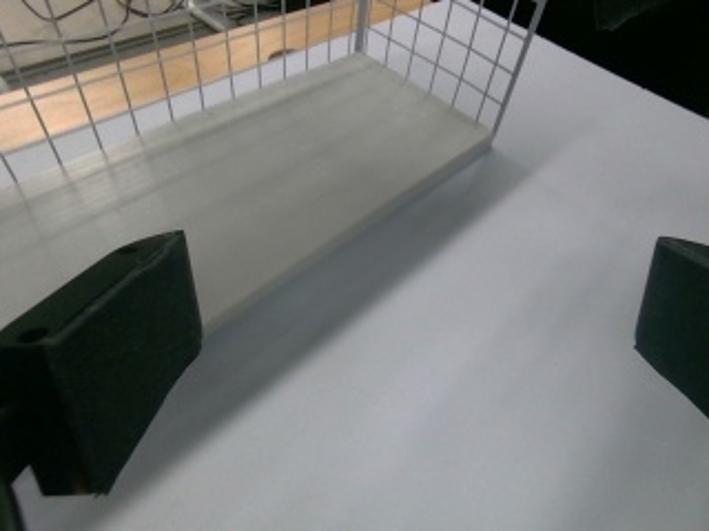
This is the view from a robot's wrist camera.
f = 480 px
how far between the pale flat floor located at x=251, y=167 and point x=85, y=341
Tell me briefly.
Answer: About 263 mm apart.
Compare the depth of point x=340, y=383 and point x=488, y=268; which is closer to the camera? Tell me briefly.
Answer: Point x=340, y=383 sits closer.
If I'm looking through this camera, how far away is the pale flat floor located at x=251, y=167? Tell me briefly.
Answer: Maybe 317 mm.
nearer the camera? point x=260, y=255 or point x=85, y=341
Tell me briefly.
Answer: The closer one is point x=85, y=341.
